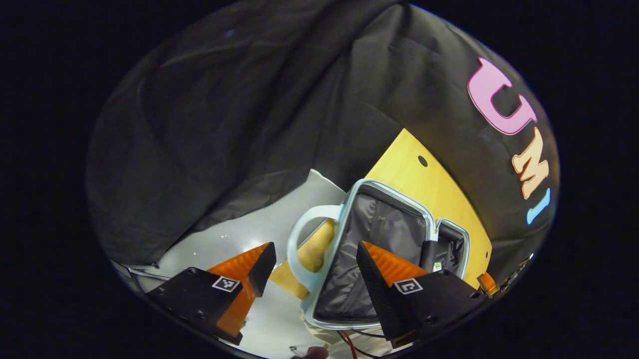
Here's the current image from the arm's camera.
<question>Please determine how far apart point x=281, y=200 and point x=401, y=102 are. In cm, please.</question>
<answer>100.1 centimetres</answer>
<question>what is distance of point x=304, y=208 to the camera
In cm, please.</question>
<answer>115.1 centimetres</answer>
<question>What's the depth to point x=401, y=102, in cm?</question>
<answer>53.0 centimetres</answer>
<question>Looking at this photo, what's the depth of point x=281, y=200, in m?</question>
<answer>1.115 metres</answer>
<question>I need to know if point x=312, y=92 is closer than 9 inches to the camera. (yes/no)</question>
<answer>No</answer>
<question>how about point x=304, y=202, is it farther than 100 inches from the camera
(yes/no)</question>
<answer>No</answer>
